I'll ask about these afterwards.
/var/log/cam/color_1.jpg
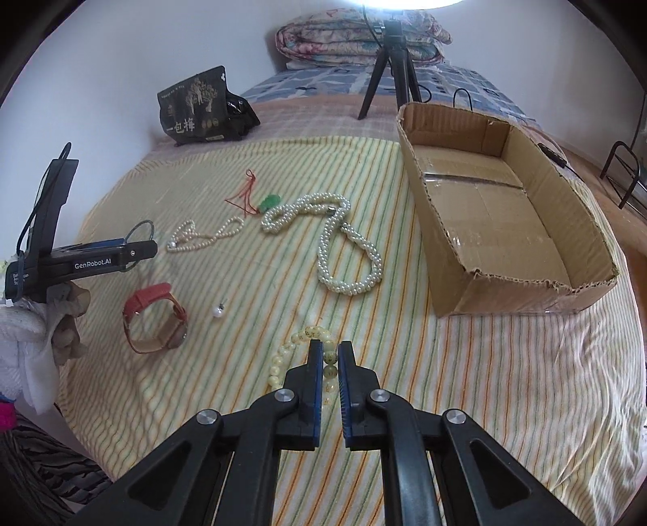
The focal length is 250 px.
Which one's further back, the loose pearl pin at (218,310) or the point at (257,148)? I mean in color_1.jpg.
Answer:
point at (257,148)
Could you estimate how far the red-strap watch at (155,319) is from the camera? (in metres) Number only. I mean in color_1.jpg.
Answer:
0.199
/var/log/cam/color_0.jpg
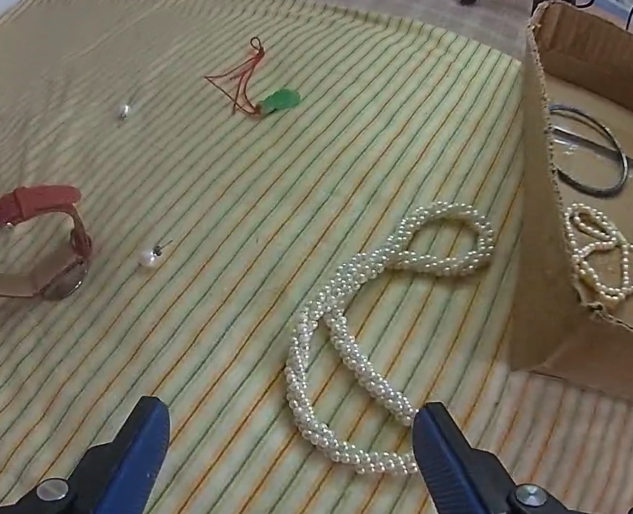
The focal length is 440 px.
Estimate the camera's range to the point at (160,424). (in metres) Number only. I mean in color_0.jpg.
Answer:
0.101
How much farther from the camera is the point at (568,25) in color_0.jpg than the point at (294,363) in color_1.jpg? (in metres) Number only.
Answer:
0.089
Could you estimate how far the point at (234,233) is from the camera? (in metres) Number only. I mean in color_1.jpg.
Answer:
0.235
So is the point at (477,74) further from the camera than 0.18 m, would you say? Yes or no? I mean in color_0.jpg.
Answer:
yes
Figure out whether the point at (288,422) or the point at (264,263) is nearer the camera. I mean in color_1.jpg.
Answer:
point at (288,422)
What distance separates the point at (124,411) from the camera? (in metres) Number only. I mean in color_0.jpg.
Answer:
0.159
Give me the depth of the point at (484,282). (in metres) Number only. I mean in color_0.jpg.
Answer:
0.191
